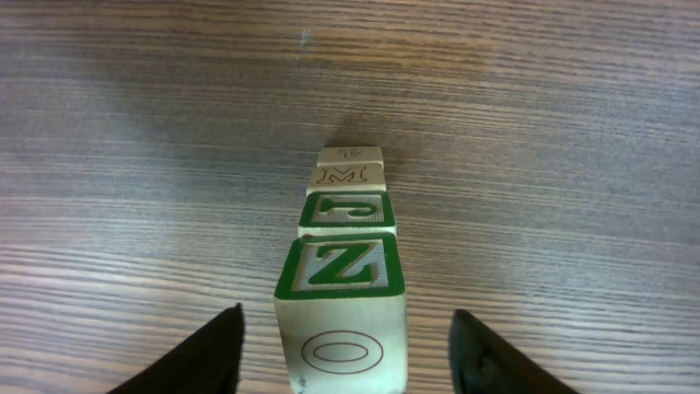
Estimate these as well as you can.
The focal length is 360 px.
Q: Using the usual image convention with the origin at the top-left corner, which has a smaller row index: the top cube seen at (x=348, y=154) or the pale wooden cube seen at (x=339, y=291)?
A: the top cube
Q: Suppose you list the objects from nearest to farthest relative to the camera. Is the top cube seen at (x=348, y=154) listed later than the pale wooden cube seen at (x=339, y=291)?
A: yes
